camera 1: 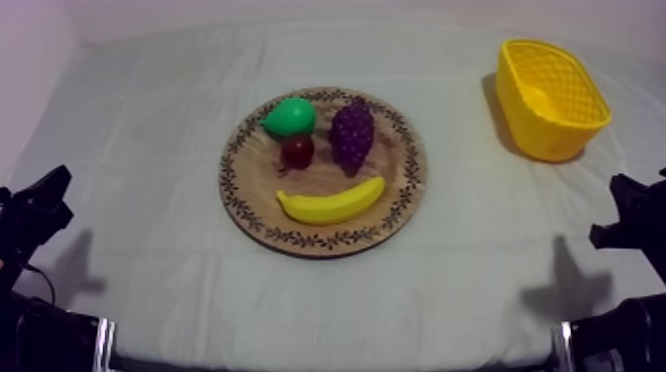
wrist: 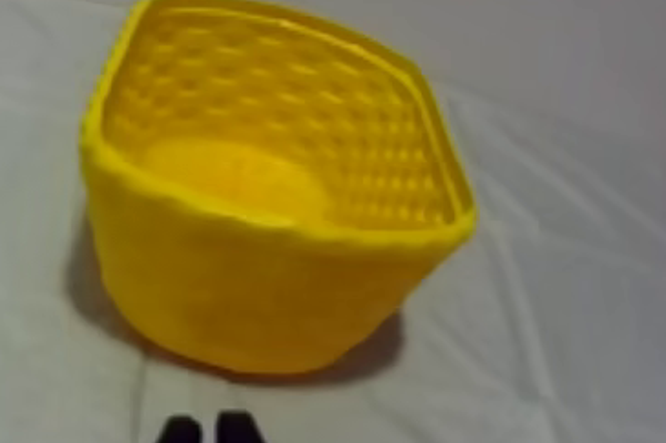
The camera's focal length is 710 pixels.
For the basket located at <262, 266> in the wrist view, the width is 16 centimetres.
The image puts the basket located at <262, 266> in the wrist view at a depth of 28 centimetres.
